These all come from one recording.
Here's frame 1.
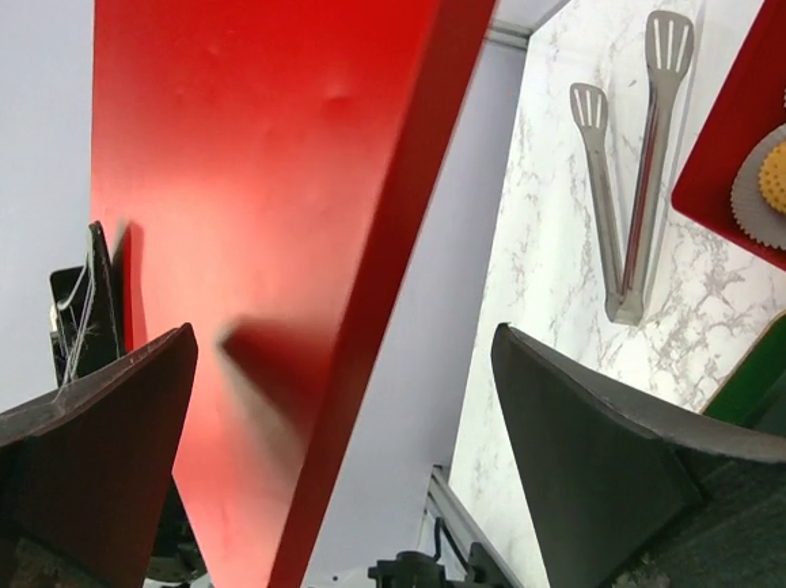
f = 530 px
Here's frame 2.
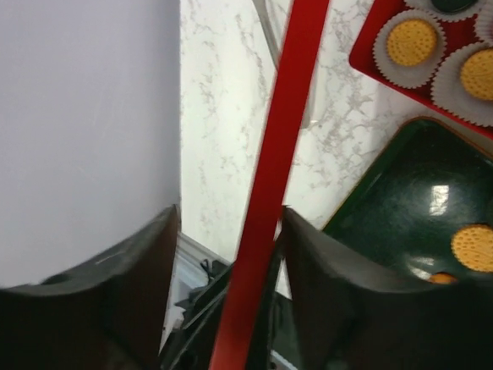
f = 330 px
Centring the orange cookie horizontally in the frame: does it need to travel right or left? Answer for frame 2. left
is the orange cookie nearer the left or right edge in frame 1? right
